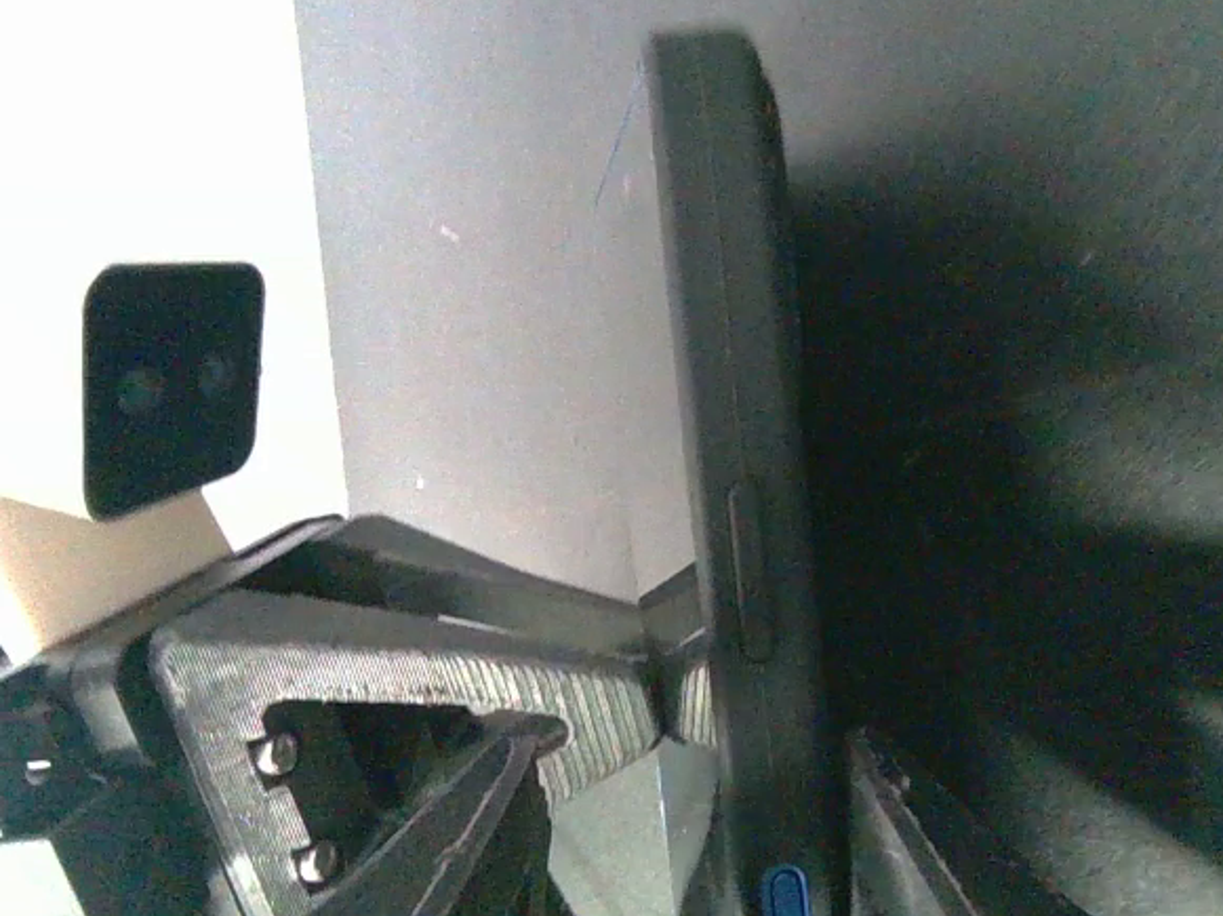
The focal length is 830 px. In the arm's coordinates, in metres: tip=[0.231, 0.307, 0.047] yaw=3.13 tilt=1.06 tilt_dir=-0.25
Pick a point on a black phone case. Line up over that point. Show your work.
Black phone case: pixel (712, 108)
Spot straight below the gripper: (934, 695)
Error right in the image ≈ 0.003 m
Error up in the image ≈ 0.071 m
Image right, in the arm's axes = (cos(yaw), sin(yaw)) = (cos(3.13), sin(3.13)) = (-1.000, 0.012)
Image up, in the arm's axes = (-sin(yaw), cos(yaw)) = (-0.012, -1.000)
Move = error right × image right + error up × image up = 0.003 × (-1.000, 0.012) + 0.071 × (-0.012, -1.000) = (-0.004, -0.071) m
Goal = tip + move = (0.231, 0.307) + (-0.004, -0.071) = (0.227, 0.236) m
Length of the move = √((-0.004)² + (-0.071)²) = 0.071 m
Already lined up (within 0.02 m)? 0.071 ≥ 0.02, so no
